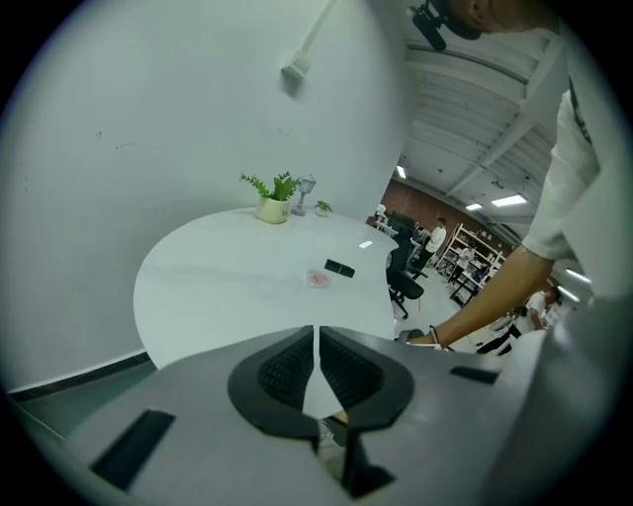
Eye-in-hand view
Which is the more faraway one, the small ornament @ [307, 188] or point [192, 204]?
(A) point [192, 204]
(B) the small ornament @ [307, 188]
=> (B)
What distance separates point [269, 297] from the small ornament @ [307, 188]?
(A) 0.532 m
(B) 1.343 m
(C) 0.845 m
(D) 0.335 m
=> (A)
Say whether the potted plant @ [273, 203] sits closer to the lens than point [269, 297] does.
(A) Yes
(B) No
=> (B)
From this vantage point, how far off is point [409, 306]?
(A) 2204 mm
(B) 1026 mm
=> (A)
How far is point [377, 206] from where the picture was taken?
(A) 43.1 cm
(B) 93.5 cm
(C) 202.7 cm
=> (C)
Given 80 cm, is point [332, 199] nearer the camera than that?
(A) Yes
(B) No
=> (B)
